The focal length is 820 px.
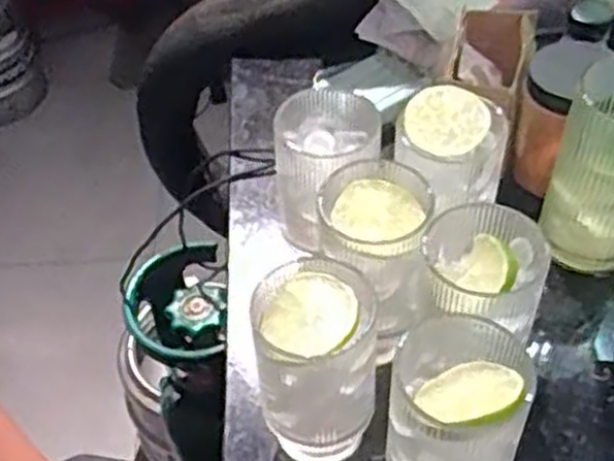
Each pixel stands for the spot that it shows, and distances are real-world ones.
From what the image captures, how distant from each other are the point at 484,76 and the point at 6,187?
1.270 meters

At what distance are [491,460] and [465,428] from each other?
0.036m

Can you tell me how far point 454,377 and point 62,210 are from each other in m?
1.347

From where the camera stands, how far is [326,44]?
74.7cm

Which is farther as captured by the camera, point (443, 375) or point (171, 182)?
point (171, 182)

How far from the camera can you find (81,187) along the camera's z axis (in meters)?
1.665

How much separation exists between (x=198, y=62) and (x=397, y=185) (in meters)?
0.384

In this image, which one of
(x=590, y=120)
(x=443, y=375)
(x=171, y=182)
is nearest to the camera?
(x=443, y=375)

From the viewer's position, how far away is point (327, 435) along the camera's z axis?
0.467m

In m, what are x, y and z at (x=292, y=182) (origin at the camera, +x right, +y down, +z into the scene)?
(-0.010, -0.031, 0.533)

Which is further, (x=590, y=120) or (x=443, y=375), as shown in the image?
(x=590, y=120)

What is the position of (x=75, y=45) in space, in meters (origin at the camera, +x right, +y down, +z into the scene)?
(-0.544, -0.432, 1.920)

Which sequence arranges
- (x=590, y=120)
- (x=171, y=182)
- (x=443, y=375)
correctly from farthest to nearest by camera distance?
(x=171, y=182)
(x=590, y=120)
(x=443, y=375)

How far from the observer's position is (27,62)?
1683mm

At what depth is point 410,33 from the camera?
2.329 feet

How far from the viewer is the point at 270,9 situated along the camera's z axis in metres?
0.753

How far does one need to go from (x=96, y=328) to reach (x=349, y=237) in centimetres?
116.3

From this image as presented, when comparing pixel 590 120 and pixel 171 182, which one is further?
pixel 171 182

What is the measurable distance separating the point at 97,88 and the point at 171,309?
1293 millimetres

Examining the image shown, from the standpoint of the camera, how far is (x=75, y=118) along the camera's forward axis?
1.743m

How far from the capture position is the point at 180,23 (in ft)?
2.569

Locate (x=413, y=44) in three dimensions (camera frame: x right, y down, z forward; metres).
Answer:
(0.090, -0.158, 0.708)

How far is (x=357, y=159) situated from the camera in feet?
1.661
